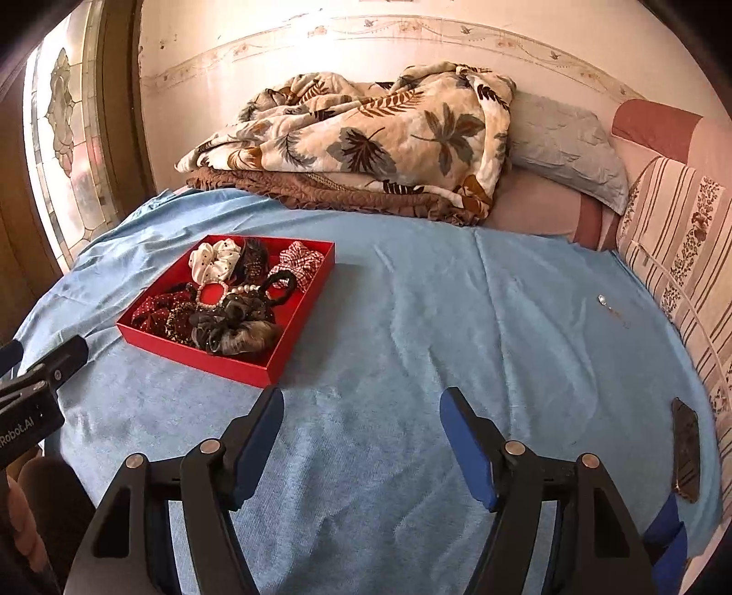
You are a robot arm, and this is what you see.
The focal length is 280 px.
For this image, is the camera closer to point <447, 228> or not, when compared with point <325, 365>? Return a boolean.
False
I'd like the distance from the camera to point <438, 198>.
Estimated at 0.547 metres.
Distance of point <202, 386> from the lens?
0.244 metres from the camera.
If I'm looking through this camera, how far away is point <451, 92>?
Roughly 0.458 metres.
